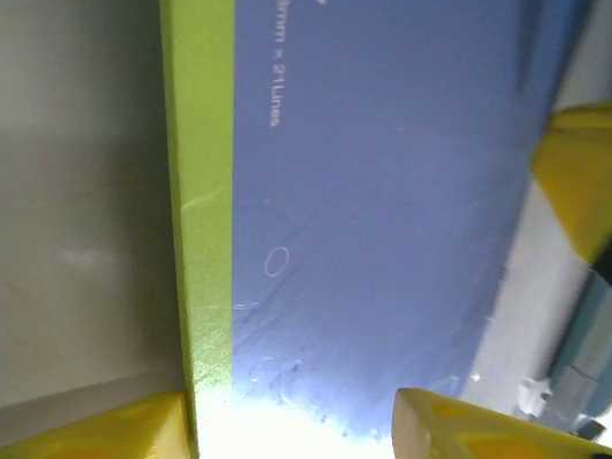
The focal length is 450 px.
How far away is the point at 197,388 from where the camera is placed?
92 millimetres

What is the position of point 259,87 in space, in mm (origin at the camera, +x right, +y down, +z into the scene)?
(-9, -27, 86)

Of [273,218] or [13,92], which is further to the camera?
[273,218]

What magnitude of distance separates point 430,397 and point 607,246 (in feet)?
0.26

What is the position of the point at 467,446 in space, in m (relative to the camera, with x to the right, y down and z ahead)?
(0.024, 0.033, 0.068)

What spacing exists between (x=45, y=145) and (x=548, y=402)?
393 millimetres

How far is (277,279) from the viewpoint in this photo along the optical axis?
111 mm

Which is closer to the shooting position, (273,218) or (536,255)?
(273,218)

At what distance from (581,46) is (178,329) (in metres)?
0.16

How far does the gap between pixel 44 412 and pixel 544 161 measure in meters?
0.15

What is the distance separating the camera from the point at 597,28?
0.16 m

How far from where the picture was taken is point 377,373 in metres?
0.17

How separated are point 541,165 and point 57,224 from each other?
0.461 feet

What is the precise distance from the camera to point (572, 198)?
0.445 ft

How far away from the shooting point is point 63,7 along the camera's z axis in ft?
0.20

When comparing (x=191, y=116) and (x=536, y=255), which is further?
(x=536, y=255)

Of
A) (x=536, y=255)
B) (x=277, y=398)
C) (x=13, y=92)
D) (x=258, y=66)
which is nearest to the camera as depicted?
(x=13, y=92)

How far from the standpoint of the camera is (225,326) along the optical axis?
91 mm

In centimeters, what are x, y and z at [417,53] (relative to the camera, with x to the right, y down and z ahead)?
(2.7, -4.2, 11.0)

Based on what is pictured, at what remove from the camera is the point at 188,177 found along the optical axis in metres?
0.07

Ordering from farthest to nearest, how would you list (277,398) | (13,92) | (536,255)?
(536,255), (277,398), (13,92)

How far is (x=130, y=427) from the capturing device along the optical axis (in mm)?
72

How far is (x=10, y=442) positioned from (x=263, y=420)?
0.07 meters
